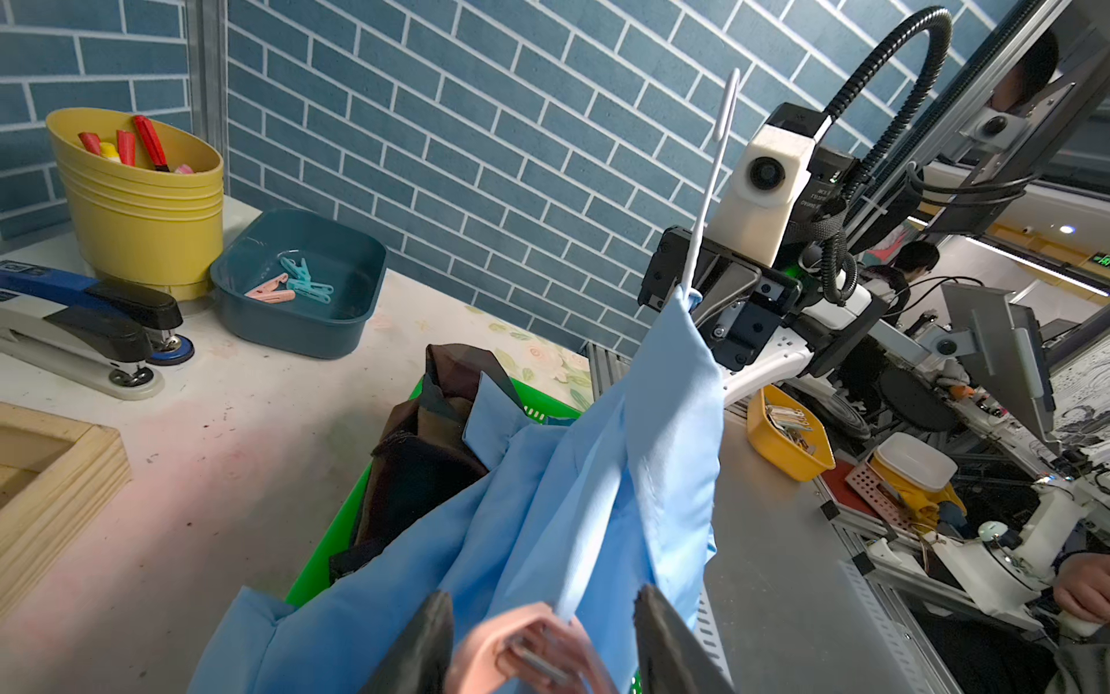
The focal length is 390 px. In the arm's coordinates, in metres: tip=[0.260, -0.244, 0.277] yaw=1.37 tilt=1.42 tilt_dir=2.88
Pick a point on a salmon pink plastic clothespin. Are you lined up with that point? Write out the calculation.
Salmon pink plastic clothespin: pixel (537, 649)
Where the gripper would land, going straight down: (542, 593)
Gap right in the image ≈ 0.001 m
Gap up in the image ≈ -0.009 m
Image right, in the arm's axes = (cos(yaw), sin(yaw)) = (cos(1.37), sin(1.37)) = (0.199, 0.980)
Image up, in the arm's axes = (-sin(yaw), cos(yaw)) = (-0.980, 0.199)
Move = gap right × image right + gap up × image up = 0.001 × (0.199, 0.980) + (-0.009) × (-0.980, 0.199) = (0.009, -0.001) m
Target = tip + move = (0.260, -0.244) + (0.009, -0.001) = (0.269, -0.245) m
Distance to move = √(0.009² + (-0.001)²) = 0.009 m
Lined up (within 0.02 m)? 0.009 < 0.02, so yes
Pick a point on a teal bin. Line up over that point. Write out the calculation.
Teal bin: pixel (302, 326)
Where the gripper would land, going straight down: (542, 593)
Gap right in the image ≈ -0.196 m
Gap up in the image ≈ 0.330 m
Image right, in the arm's axes = (cos(yaw), sin(yaw)) = (cos(1.37), sin(1.37)) = (0.199, 0.980)
Image up, in the arm's axes = (-sin(yaw), cos(yaw)) = (-0.980, 0.199)
Move = gap right × image right + gap up × image up = -0.196 × (0.199, 0.980) + 0.330 × (-0.980, 0.199) = (-0.362, -0.126) m
Target = tip + move = (0.260, -0.244) + (-0.362, -0.126) = (-0.102, -0.370) m
Distance to move = √((-0.362)² + (-0.126)²) = 0.383 m
Lined up before moving (within 0.02 m)? 0.383 ≥ 0.02, so no
